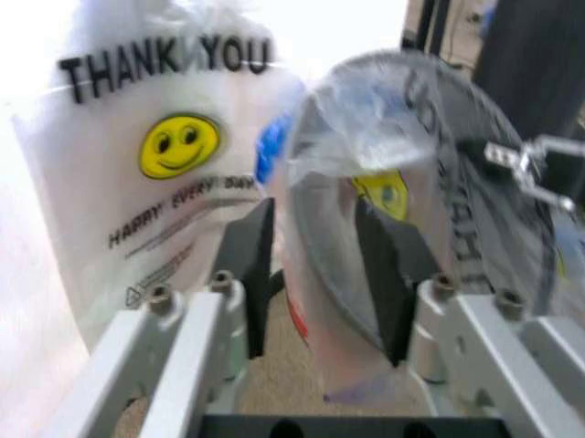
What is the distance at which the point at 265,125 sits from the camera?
1.312ft

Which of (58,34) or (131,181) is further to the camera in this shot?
(131,181)

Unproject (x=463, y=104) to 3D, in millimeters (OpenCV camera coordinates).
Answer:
(161, -83, 275)

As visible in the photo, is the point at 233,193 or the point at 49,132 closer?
the point at 49,132

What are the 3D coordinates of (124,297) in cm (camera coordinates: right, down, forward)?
(-20.6, 6.9, 36.3)

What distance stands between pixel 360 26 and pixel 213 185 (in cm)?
35.8

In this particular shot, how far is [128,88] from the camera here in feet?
1.011

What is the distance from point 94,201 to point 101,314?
10.9 cm

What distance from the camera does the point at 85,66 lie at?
259 mm

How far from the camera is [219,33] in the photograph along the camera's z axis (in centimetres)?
34.3

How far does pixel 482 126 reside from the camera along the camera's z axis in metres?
0.270

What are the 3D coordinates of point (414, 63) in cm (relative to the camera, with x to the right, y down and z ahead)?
(11.8, -11.4, 28.3)

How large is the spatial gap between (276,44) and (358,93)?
0.427ft

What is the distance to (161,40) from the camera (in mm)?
325

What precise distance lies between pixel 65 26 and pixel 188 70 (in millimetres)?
129

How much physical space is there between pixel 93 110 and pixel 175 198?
13.8 centimetres

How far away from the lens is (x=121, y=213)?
0.337 m

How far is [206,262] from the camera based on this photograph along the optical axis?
1.530ft

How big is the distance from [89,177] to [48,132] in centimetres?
5.0

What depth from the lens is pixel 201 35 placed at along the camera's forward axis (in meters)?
0.340
